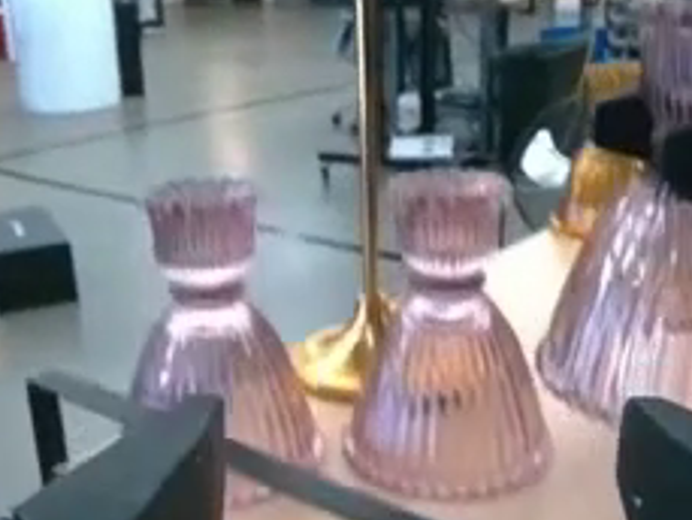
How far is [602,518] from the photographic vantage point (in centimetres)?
28.8

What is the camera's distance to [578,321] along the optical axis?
0.24 meters

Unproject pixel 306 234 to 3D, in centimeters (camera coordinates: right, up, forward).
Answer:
(-15.4, 10.0, 382.7)

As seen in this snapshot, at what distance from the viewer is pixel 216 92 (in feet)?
20.07

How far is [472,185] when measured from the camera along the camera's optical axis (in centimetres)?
30.6

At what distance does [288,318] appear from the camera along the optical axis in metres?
3.05

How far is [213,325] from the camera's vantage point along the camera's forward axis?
30.4 centimetres

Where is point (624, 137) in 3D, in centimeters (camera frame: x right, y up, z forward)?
(6.6, 2.9, 23.2)

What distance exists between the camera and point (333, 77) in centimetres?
633.5

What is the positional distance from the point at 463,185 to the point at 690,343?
10.0 centimetres

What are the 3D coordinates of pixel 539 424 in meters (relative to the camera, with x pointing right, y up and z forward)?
(0.063, -0.054, 0.322)

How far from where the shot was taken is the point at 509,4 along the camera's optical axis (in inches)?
183.76

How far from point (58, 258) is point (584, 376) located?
124.48 inches

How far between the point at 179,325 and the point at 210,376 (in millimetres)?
19

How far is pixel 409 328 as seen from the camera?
1.018ft
